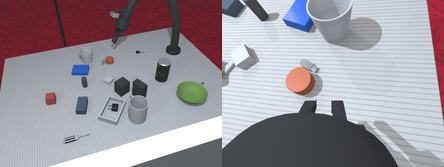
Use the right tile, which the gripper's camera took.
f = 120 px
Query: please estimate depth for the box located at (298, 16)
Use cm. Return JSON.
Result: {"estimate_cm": 28.3}
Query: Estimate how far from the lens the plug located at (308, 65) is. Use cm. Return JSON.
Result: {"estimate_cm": 25.4}
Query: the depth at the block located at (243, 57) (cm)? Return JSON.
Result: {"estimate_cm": 27.7}
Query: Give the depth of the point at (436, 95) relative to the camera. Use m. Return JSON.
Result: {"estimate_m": 0.202}
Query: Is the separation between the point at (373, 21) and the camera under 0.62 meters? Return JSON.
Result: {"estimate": true}
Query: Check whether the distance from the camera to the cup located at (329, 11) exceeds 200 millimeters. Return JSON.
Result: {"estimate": true}
